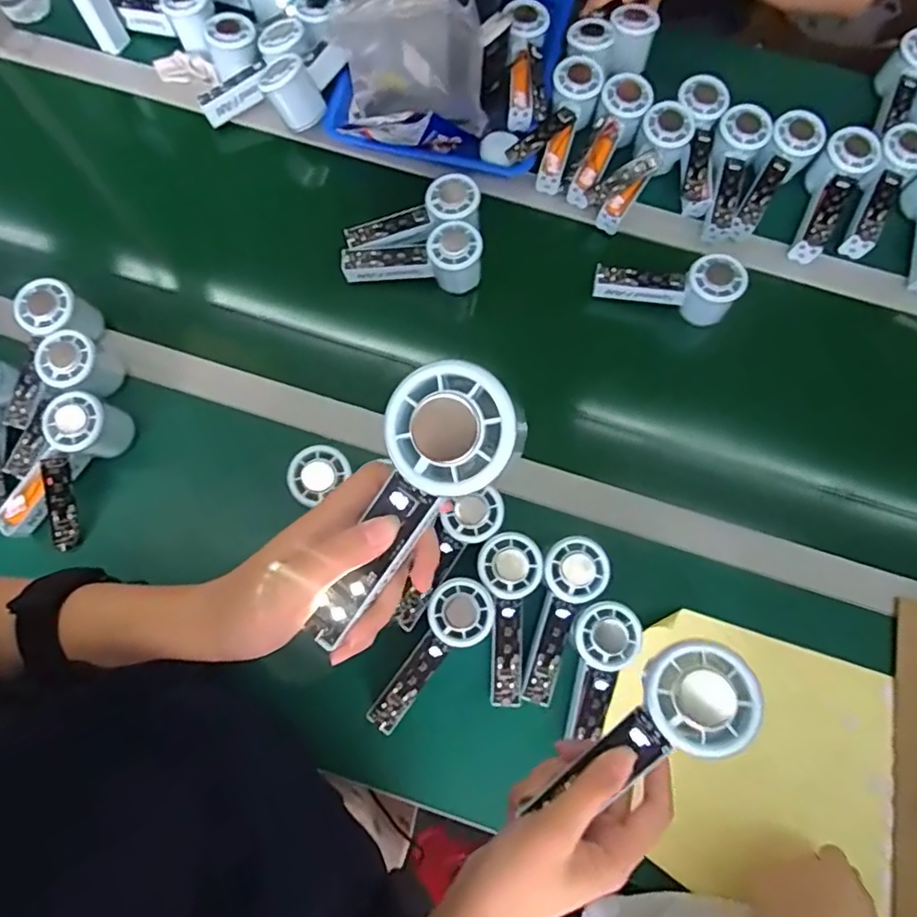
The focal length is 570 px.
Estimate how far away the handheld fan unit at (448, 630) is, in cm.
51.3
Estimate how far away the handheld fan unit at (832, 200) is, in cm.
66.0
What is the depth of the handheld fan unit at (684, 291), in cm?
63.8
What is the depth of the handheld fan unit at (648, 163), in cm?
66.3
